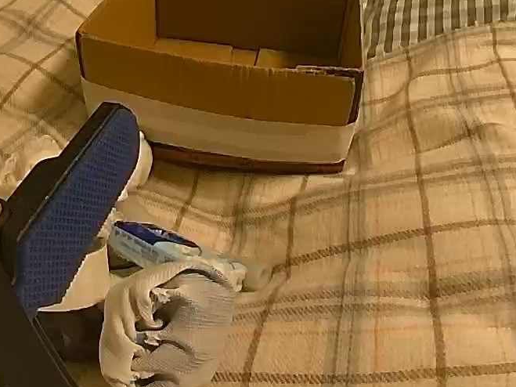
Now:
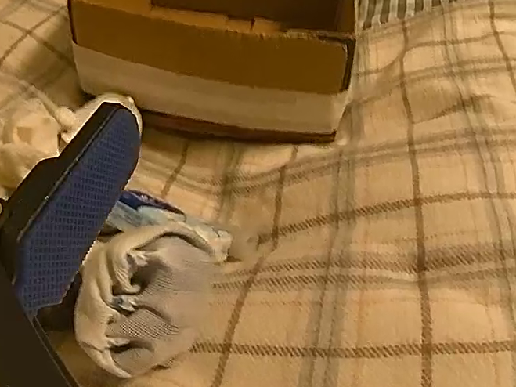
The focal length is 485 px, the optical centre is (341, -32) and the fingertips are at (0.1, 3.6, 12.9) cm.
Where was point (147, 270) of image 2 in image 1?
[170, 307]
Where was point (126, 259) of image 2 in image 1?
[150, 297]
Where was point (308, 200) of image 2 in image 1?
[319, 231]
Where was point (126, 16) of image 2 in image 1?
[134, 52]
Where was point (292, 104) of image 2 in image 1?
[301, 136]
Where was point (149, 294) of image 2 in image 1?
[173, 330]
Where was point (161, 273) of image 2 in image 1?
[184, 310]
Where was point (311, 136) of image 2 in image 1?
[319, 166]
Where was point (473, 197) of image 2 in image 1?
[481, 225]
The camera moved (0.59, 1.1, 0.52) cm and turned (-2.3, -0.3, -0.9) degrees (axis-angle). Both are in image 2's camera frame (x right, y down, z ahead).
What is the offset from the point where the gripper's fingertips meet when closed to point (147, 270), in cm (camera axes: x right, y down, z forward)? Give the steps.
Same point in image 1: (170, 307)
Lens distortion: large, but it mostly cancels out here
Without the rotation = (170, 307) rotated by (2.3, 0.3, 0.9) degrees = (172, 276)
Parallax in x = 172 − 147 = 25 px
Pixels from centre = 172 − 341 = -169 px
Depth = (focal length × move right − pixels from centre × move ahead) ÷ parallax = (485 × 0.59 − (-169) × 0.52) ÷ 25 = (286.15 − (-87.88)) ÷ 25 = 374.03 ÷ 25 = 15.0 cm
Right of the camera ≈ -7.5 cm
Down from the camera ≈ 11.7 cm
From the fingertips = (right, down, depth) − fingertips = (-7.5, 11.7, 15.0) − (0.1, 3.6, 12.9) = (-7.6, 8.1, 2.1) cm
Is that point where the fingertips would close? no
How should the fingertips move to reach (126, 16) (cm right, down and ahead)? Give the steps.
Same point in image 1: (134, 52)
Lens distortion: too large to triangulate
Estimated depth ≈ 32.0 cm
Right of the camera ≈ -15.3 cm
Down from the camera ≈ 3.4 cm
From the fingertips = (right, down, depth) − fingertips = (-15.3, 3.4, 32.0) − (0.1, 3.6, 12.9) = (-15.4, -0.2, 19.1) cm
Is that point where the fingertips would close? no
